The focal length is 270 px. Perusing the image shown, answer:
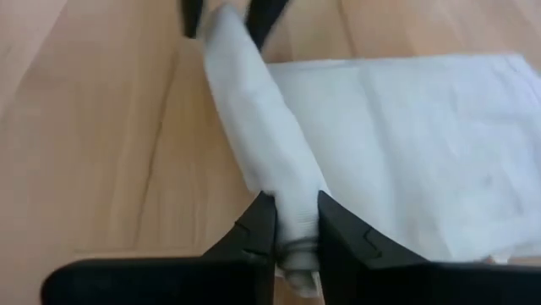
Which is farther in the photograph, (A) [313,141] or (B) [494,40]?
(B) [494,40]

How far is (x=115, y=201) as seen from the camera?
11.5cm

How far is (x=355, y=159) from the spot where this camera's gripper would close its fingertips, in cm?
4.2

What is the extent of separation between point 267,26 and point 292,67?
2.7 centimetres

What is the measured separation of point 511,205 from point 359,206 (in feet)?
0.265

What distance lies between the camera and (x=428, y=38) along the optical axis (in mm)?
200

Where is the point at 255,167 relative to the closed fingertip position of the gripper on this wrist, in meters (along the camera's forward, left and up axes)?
(-0.003, 0.017, 0.013)

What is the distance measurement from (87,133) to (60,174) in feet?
0.072

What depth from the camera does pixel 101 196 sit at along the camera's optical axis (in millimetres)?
115

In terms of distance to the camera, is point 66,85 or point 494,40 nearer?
point 66,85

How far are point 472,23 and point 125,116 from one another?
263 millimetres

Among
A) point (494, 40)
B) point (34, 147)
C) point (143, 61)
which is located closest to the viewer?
point (34, 147)

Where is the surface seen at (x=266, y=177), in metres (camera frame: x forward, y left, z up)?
(0.101, 0.002, -0.009)

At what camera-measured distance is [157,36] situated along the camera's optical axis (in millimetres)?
162

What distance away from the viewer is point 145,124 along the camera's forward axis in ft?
0.440

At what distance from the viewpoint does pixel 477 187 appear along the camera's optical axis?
0.136 metres

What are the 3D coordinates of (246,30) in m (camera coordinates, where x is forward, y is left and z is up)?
(0.142, 0.013, 0.064)

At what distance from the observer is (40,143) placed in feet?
0.396

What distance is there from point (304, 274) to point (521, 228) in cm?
11.8

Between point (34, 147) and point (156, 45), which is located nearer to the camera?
point (34, 147)

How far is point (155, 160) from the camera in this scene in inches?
4.98

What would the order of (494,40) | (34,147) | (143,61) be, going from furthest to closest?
(494,40) → (143,61) → (34,147)

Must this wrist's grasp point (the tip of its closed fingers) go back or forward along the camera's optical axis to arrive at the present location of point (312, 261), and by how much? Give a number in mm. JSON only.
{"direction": "back", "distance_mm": 24}

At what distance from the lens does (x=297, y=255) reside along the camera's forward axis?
84mm

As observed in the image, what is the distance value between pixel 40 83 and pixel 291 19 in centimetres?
14.9

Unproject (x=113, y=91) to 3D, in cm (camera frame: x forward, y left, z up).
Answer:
(14.0, 8.1, 3.2)

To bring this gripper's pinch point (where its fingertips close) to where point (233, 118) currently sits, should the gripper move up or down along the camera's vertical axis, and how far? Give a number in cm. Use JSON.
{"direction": "up", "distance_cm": 3.4}
